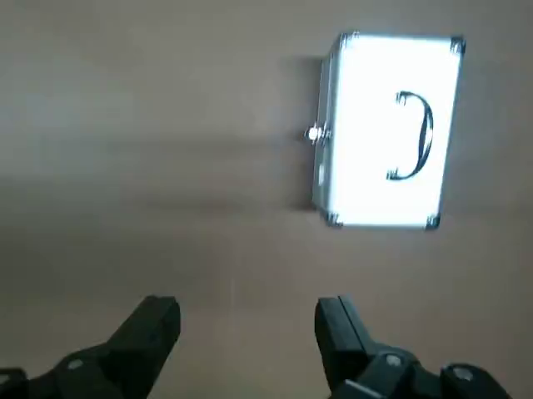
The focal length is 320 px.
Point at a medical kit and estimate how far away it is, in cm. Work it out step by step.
Location: (392, 134)
Opposite edges: (365, 225), (393, 36)
Size in the image = √((393 - 365)² + (225 - 36)²) = 191 px
Actual size ≈ 25.7 cm
Distance = focal length × actual size / size in the image = 320 × 25.7 / 191 = 43.1 cm
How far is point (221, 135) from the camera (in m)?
0.566
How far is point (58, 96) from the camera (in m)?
0.556
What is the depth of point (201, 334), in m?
0.651
